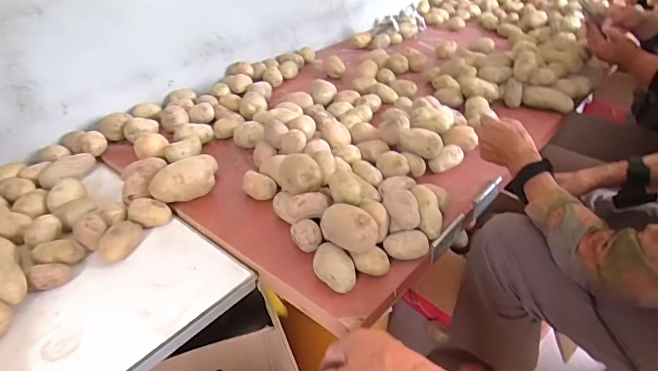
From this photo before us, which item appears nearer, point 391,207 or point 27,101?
point 391,207

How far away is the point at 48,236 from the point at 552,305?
78.1cm

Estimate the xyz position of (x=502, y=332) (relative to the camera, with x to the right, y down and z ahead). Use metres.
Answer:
(0.283, 0.239, 0.731)

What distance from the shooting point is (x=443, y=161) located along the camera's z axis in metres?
0.87

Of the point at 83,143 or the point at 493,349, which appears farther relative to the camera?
the point at 83,143

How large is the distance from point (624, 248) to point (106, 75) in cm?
101.6

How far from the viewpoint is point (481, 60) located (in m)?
1.21

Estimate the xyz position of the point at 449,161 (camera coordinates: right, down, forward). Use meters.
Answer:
(0.235, -0.047, 0.873)

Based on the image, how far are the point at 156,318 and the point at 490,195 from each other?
597 mm

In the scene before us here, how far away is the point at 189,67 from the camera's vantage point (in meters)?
1.12

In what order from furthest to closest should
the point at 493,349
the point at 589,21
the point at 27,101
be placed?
the point at 589,21, the point at 27,101, the point at 493,349

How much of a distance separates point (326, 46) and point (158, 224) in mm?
914

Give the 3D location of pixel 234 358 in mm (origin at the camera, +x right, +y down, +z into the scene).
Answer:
(-173, 317, 822)

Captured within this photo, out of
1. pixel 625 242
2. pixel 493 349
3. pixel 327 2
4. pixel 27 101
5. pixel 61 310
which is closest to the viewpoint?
pixel 625 242

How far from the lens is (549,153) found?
1.28 meters

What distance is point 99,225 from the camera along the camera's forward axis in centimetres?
72.5

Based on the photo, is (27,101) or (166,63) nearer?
(27,101)

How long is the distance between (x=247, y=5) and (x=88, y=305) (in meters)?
0.86

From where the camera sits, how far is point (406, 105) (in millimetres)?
1026

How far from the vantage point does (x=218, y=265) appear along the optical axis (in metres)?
0.70

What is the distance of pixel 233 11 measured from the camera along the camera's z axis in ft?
3.83

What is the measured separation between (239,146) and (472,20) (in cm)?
108.0

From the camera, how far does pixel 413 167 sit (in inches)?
33.20
